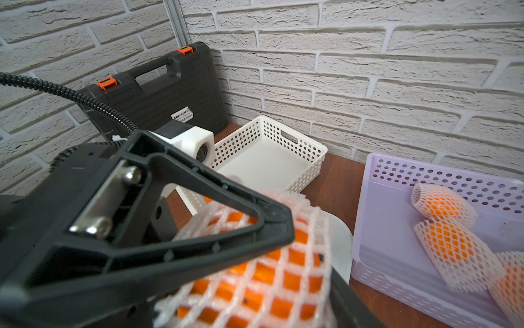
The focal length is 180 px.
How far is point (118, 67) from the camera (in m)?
0.531
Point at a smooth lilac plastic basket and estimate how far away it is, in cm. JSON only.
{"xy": [393, 267], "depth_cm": 33.2}
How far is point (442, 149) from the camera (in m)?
0.393
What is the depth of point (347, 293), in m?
0.068
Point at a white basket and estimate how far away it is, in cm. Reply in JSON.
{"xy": [266, 156], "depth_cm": 57.9}
